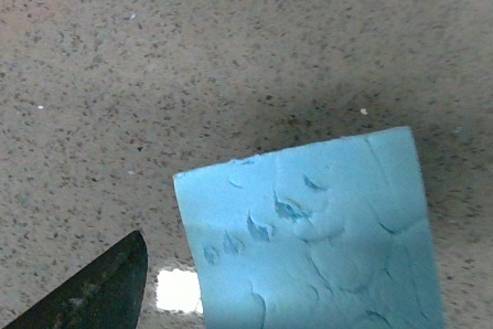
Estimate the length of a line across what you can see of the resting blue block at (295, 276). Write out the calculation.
Actual size ≈ 5.4 cm
Edge pixels: (202, 295), (433, 250)
Size in the image = √((433 − 202)² + (295 − 250)²) = 235 px
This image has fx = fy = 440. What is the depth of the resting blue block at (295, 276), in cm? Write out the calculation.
Depth = focal length × actual size ÷ size in the image = 440 × 5.4 ÷ 235 = 10.1 cm
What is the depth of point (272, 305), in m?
0.100
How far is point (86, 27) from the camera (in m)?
0.226
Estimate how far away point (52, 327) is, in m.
0.069
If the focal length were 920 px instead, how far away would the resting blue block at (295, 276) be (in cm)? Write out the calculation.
Depth = focal length × actual size ÷ size in the image = 920 × 5.4 ÷ 235 = 21.1 cm
